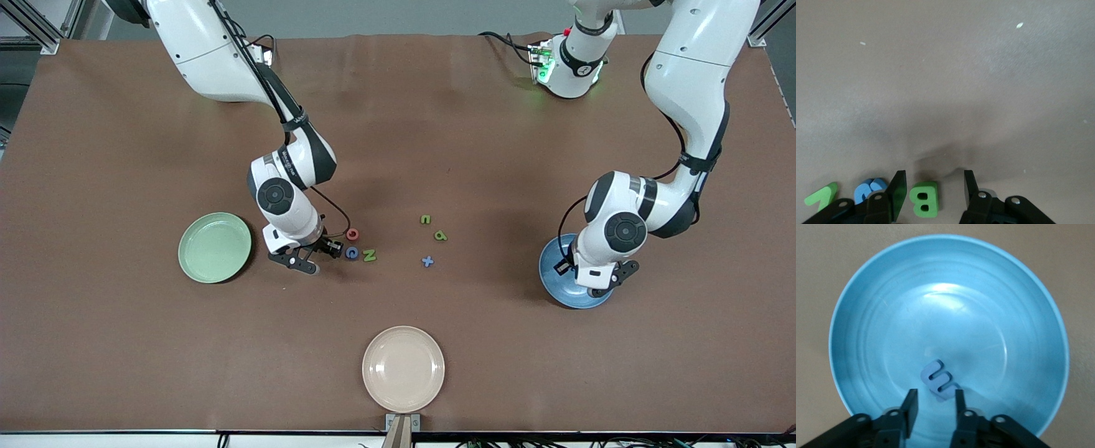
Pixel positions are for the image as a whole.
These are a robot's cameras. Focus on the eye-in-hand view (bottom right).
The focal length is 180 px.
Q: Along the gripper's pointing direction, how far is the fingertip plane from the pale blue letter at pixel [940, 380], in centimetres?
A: 0.7 cm
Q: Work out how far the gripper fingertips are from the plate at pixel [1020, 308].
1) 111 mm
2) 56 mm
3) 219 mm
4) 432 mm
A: 1
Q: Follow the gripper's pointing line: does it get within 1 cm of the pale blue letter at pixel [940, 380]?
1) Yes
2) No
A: 2
